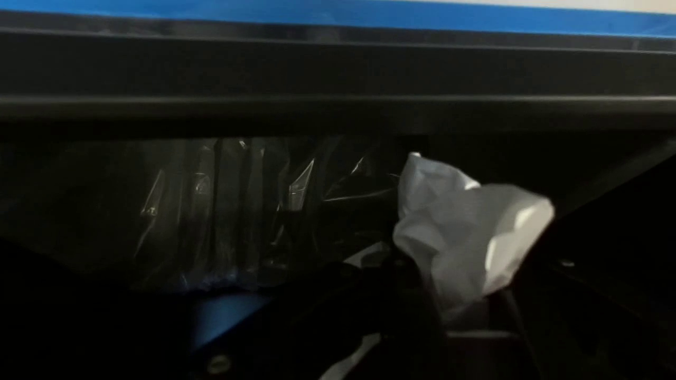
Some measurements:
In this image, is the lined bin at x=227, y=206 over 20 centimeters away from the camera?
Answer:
yes
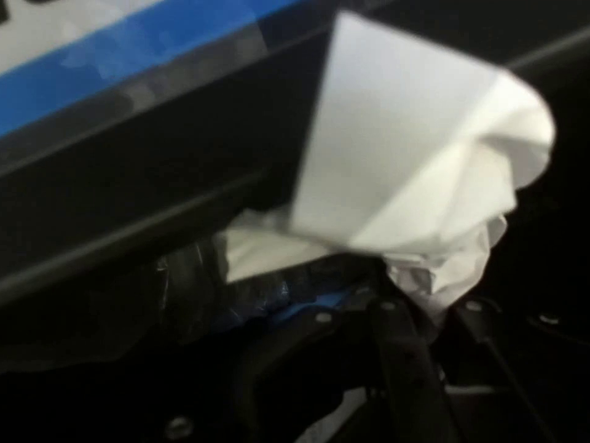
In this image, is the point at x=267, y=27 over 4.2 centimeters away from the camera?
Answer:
yes
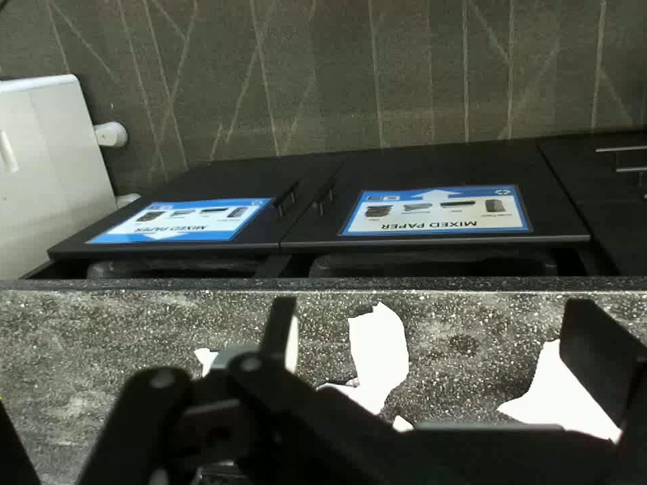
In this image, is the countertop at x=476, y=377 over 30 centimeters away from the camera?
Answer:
yes
